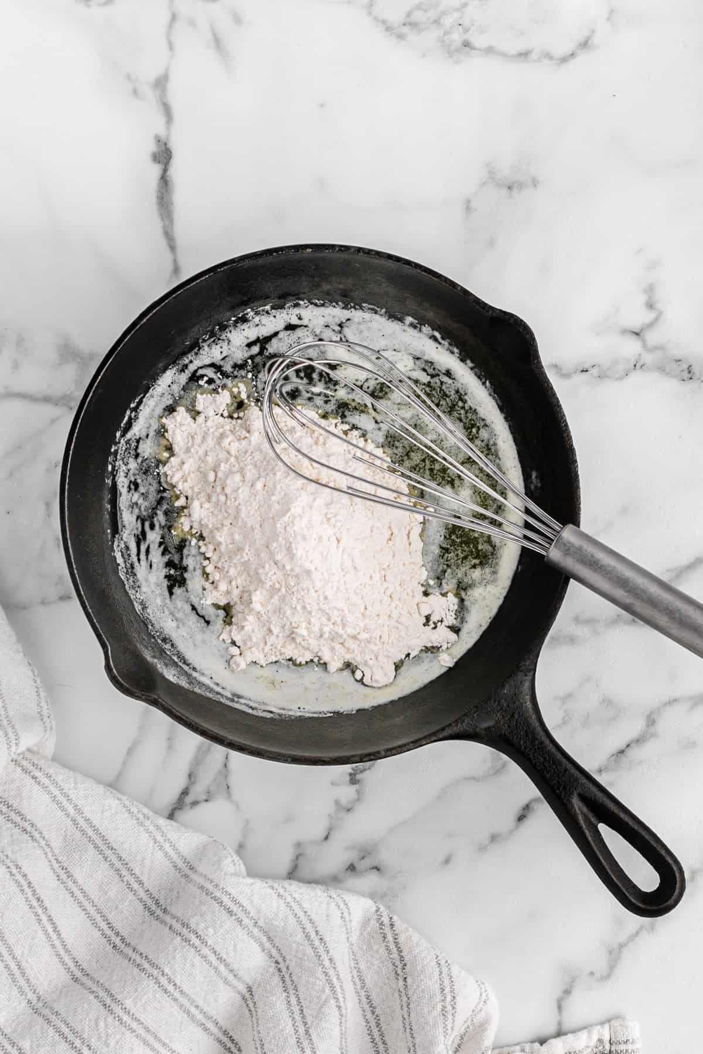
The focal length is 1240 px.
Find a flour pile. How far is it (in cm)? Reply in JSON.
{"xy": [300, 549], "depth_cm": 60.6}
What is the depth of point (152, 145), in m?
0.656
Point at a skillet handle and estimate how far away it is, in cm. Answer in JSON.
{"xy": [580, 799], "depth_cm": 58.5}
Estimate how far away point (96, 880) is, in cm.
64.7
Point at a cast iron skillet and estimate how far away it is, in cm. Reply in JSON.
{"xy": [503, 645], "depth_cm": 65.6}
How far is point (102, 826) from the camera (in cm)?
64.9
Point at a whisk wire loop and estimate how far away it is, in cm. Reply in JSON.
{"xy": [406, 431], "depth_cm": 66.1}
